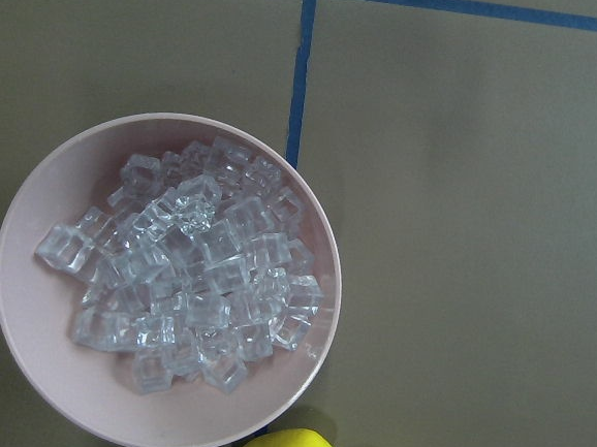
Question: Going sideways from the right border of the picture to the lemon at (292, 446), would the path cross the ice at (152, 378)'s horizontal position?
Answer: No.

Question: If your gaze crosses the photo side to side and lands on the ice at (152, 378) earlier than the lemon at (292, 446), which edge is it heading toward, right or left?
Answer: Right.

